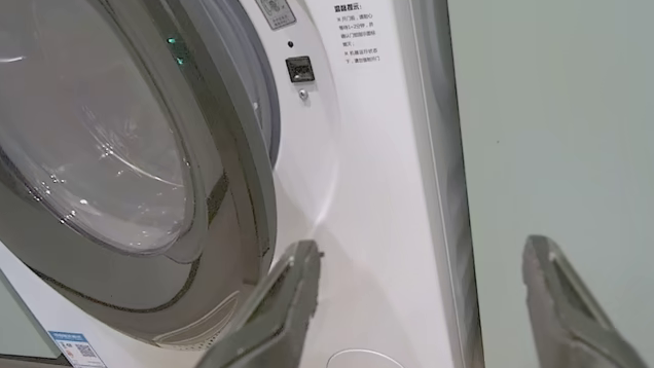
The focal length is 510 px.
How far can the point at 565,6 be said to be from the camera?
0.345 m

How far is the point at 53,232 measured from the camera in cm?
62.7

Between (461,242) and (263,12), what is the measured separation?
11.91 inches

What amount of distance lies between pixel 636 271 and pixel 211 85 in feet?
1.358

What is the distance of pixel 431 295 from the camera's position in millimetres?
530

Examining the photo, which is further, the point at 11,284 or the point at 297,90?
the point at 11,284

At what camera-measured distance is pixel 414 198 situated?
1.539 ft

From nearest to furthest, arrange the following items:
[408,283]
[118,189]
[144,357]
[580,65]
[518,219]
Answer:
[580,65] < [518,219] < [408,283] < [118,189] < [144,357]

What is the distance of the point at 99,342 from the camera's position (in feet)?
2.560

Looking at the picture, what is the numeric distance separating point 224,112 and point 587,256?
35.5cm

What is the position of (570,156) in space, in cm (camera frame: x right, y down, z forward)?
(20.9, -2.2, 40.5)

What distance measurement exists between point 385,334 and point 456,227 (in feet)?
0.530

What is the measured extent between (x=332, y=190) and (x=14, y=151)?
369 mm

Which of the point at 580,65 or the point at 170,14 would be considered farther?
the point at 580,65

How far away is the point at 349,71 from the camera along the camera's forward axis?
42.0 cm

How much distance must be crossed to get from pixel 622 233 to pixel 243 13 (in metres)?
0.394

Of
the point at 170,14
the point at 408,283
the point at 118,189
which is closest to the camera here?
the point at 170,14

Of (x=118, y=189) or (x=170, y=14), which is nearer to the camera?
(x=170, y=14)

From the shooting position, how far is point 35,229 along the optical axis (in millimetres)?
631

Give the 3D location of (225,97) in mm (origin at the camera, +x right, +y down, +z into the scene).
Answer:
(-63, -55, 334)

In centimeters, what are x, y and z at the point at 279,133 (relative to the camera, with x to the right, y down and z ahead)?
(-4.4, -4.8, 50.2)

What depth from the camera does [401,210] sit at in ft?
1.578

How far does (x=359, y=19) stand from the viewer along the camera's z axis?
1.293ft
